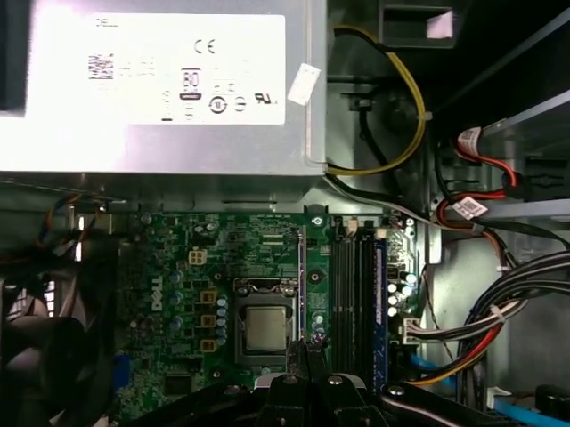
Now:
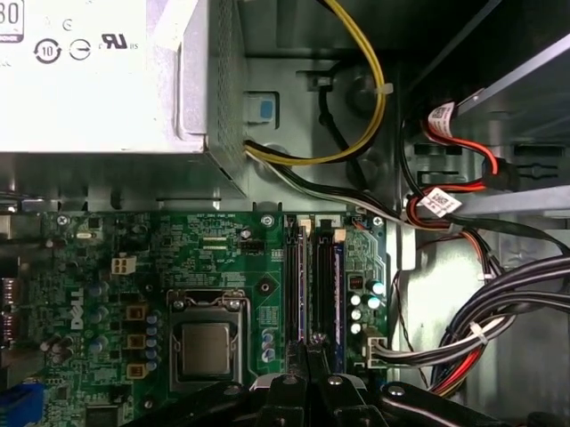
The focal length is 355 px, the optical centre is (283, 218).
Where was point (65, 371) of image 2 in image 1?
[147, 345]
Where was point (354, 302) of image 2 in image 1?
[390, 289]
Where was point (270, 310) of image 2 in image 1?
[319, 297]
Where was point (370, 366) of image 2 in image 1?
[405, 342]
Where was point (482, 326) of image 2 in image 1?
[500, 308]
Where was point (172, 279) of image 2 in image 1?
[236, 269]
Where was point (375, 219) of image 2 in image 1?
[408, 220]
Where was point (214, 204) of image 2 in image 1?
[270, 206]
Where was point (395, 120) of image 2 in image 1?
[426, 137]
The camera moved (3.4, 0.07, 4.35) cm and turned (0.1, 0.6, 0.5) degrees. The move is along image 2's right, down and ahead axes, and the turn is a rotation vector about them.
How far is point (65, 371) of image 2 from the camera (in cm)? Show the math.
Same point in image 1: (147, 345)
Lens distortion: small
Without the rotation = (147, 345) rotated by (-0.1, -0.6, -0.5) degrees = (144, 347)
Shift in x = 144 - 65 = 79 px
Pixels from centre = 144 - 283 = -139 px
Depth = (focal length * move right - pixels from centre * move ahead) / shift = (355 * 3.4 - (-139) * 4.35) / 79 = (1207 - (-604.65)) / 79 = 1811.65 / 79 = 22.9 cm
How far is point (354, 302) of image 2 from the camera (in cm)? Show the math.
Same point in image 1: (390, 289)
Lens distortion: small
Without the rotation = (390, 289) rotated by (-0.1, -0.6, -0.5) degrees = (387, 289)
Shift in x = 387 - 354 = 33 px
Pixels from centre = 387 - 283 = 104 px
Depth = (focal length * move right - pixels from centre * move ahead) / shift = (355 * 3.4 - 104 * 4.35) / 33 = (1207 - 452.4) / 33 = 754.6 / 33 = 22.9 cm
